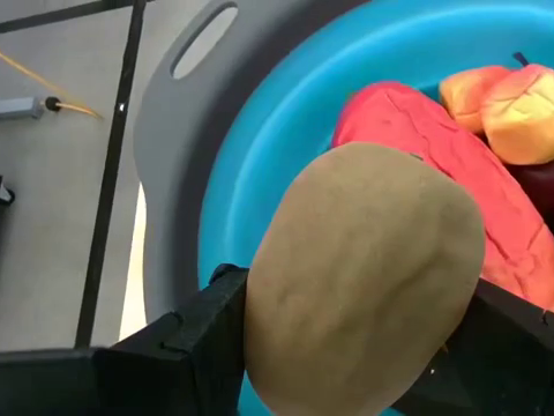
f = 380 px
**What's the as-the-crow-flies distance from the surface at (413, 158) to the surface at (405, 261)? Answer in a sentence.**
The distance from the surface at (413, 158) to the surface at (405, 261) is 2.3 centimeters.

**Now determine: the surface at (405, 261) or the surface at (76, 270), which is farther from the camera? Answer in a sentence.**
Of the surface at (405, 261) and the surface at (76, 270), the one with the larger depth is the surface at (76, 270).

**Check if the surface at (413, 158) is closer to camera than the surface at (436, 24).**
yes

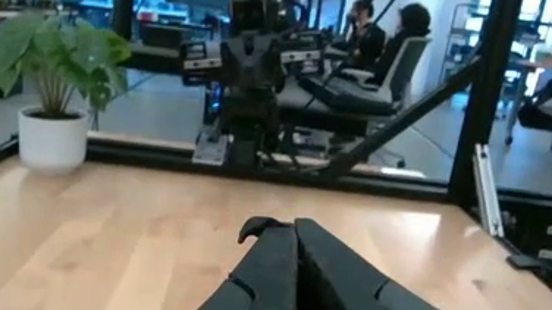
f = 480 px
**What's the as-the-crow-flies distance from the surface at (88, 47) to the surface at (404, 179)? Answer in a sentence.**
The distance from the surface at (88, 47) to the surface at (404, 179) is 54.6 centimeters.

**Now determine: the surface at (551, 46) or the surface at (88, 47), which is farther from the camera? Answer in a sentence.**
Of the surface at (551, 46) and the surface at (88, 47), the one with the larger depth is the surface at (551, 46).

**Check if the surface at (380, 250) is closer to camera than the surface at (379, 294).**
no

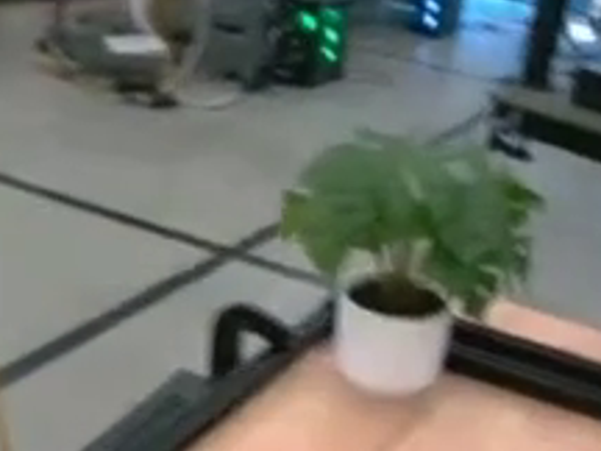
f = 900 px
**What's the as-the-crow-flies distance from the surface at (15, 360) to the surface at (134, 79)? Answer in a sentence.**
The distance from the surface at (15, 360) to the surface at (134, 79) is 261.6 centimeters.

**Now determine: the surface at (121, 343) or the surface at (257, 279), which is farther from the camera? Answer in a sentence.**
Of the surface at (121, 343) and the surface at (257, 279), the one with the larger depth is the surface at (257, 279).

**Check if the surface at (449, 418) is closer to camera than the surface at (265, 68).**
yes

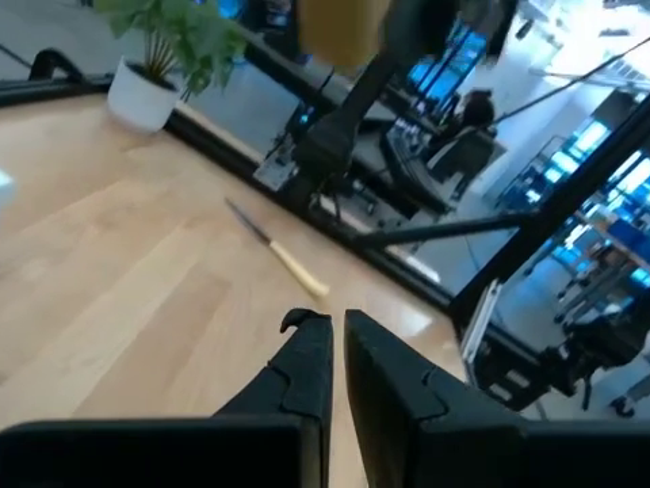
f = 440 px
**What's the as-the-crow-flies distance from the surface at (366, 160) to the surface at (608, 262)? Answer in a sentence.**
The distance from the surface at (366, 160) to the surface at (608, 262) is 424.9 centimeters.

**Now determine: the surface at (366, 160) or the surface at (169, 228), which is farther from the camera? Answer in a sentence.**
Of the surface at (366, 160) and the surface at (169, 228), the one with the larger depth is the surface at (366, 160).

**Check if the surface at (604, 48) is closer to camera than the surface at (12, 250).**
no

